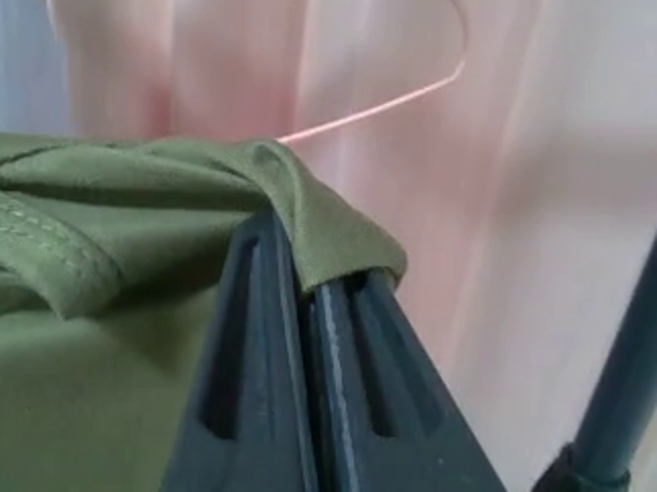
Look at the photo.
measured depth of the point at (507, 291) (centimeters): 49.4
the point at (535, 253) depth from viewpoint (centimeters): 47.4
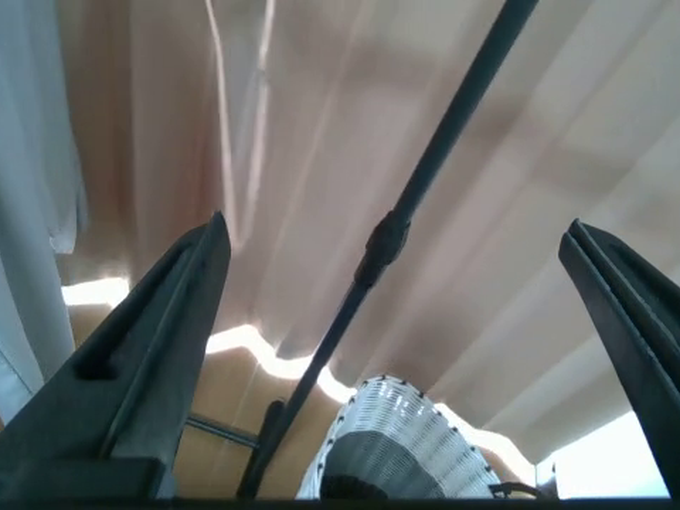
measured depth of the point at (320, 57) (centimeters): 58.0
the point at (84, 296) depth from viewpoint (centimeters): 107.2
